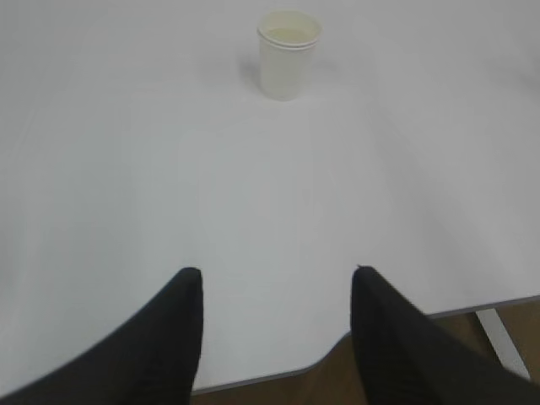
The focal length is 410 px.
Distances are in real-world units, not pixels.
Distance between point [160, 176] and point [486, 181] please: 356 millimeters
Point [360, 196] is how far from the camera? 435 millimeters
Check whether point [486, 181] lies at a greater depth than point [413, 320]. yes
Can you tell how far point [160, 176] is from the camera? 423 millimeters
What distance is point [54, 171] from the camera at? 413 millimeters
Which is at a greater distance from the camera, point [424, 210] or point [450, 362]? point [424, 210]
